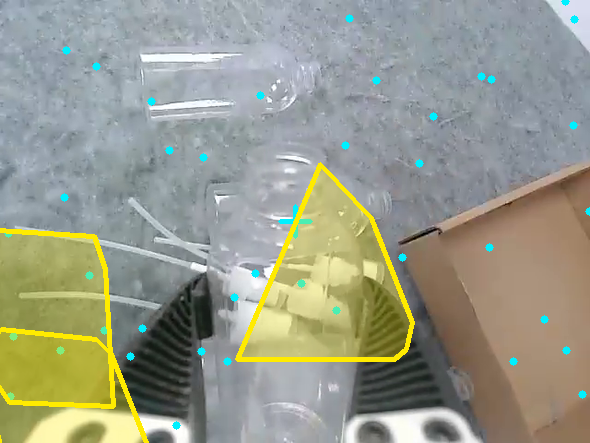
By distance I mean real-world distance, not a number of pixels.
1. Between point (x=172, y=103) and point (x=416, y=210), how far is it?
Around 7.2 inches.
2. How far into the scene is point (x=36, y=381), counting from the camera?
8.8 inches, roughly.
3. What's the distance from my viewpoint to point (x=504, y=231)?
Its depth is about 12.8 inches.
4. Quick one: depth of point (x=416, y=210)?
Depth: 11.7 inches.
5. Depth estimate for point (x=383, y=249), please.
11.2 inches from the camera.
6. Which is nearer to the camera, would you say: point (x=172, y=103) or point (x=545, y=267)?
Looks like point (x=172, y=103).
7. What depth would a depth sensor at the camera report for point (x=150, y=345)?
Close to 3.8 inches.
